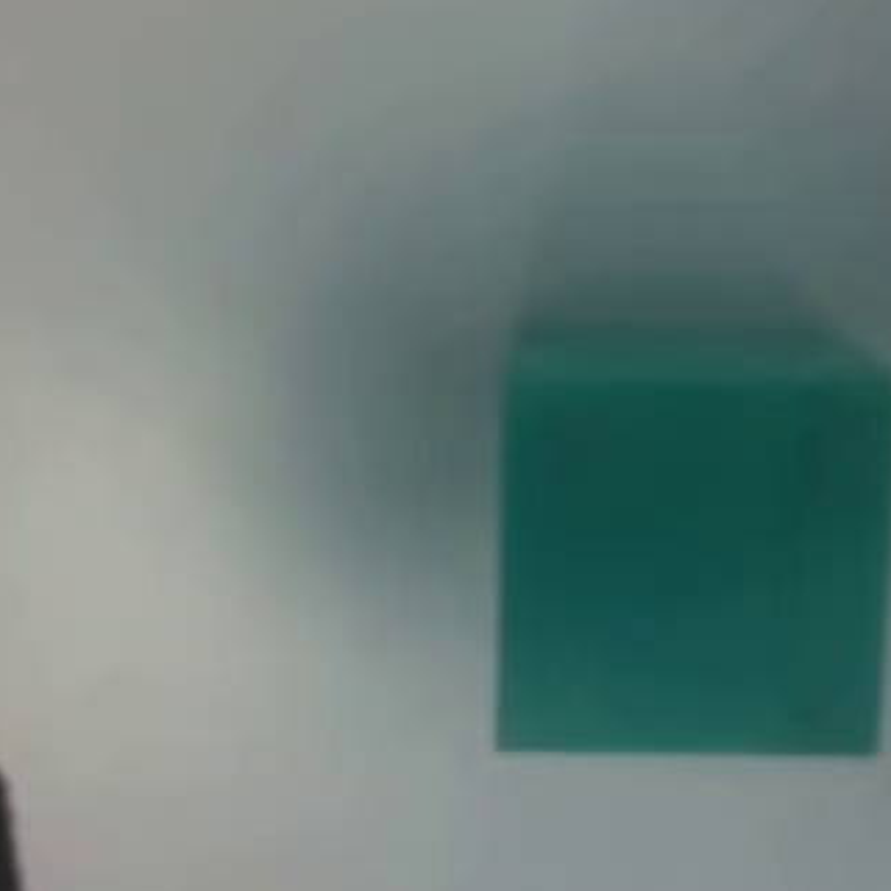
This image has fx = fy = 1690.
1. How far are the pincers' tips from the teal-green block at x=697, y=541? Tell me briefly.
I estimate 5.9 centimeters.
